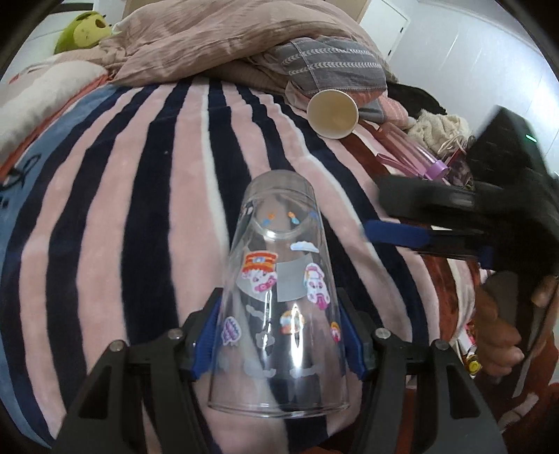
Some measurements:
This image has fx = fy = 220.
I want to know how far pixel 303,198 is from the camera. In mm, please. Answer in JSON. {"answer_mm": 128}
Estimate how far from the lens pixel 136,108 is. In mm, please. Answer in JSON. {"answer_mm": 222}
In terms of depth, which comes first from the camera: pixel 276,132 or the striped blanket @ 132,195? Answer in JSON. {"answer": "striped blanket @ 132,195"}
